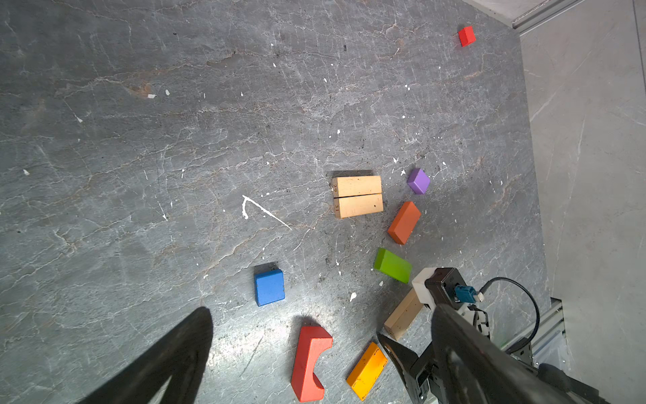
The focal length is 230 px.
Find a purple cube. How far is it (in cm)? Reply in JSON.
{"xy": [418, 181], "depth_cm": 37.1}
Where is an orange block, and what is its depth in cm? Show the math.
Location: (404, 222)
Edge pixels: (394, 240), (414, 205)
Size in pixels = sqrt((414 - 394)^2 + (240 - 205)^2) = 40 px
Actual size: about 6.4 cm
Distance = focal length * actual size / size in pixels = 230 * 6.4 / 40 = 36.8 cm
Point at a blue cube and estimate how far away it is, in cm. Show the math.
Location: (270, 282)
Edge pixels: (256, 288), (284, 286)
Size in pixels = sqrt((284 - 256)^2 + (288 - 286)^2) = 28 px
Actual size: about 3.1 cm
Distance = focal length * actual size / size in pixels = 230 * 3.1 / 28 = 25.5 cm
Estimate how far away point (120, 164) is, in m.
0.209
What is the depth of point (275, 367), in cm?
26.2
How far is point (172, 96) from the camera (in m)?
0.232
